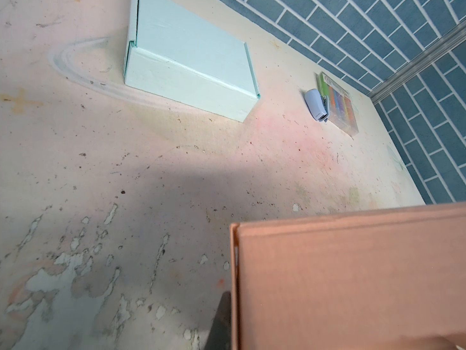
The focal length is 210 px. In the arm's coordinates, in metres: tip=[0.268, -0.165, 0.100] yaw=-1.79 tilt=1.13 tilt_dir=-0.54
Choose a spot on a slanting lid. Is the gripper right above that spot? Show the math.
Slanting lid: at (175, 34)
Where the gripper would land: (236, 301)
Gap right in the image: about -0.047 m
Gap up in the image: about 0.240 m
Image right, in the arm's axes = (cos(yaw), sin(yaw)) = (cos(-1.79), sin(-1.79)) = (-0.217, -0.976)
Image up, in the arm's axes = (-sin(yaw), cos(yaw)) = (0.976, -0.217)
Move = gap right * image right + gap up * image up = -0.047 * (-0.217, -0.976) + 0.240 * (0.976, -0.217) = (0.244, -0.006) m
New position = tip + move = (0.268, -0.165) + (0.244, -0.006) = (0.512, -0.171) m
Length of the move = sqrt(0.244^2 + (-0.006)^2) = 0.244 m
Lined up (within 0.02 m)? 0.244 >= 0.02, so no
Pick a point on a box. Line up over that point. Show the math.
Box: at (186, 61)
Where the gripper would land: (236, 301)
Gap right in the image: about -0.031 m
Gap up in the image: about 0.209 m
Image right, in the arm's axes = (cos(yaw), sin(yaw)) = (cos(-1.79), sin(-1.79)) = (-0.217, -0.976)
Image up, in the arm's axes = (-sin(yaw), cos(yaw)) = (0.976, -0.217)
Move = gap right * image right + gap up * image up = -0.031 * (-0.217, -0.976) + 0.209 * (0.976, -0.217) = (0.211, -0.015) m
New position = tip + move = (0.268, -0.165) + (0.211, -0.015) = (0.479, -0.180) m
Length of the move = sqrt(0.211^2 + (-0.015)^2) = 0.212 m
Already lined up (within 0.02 m)? 0.212 >= 0.02, so no
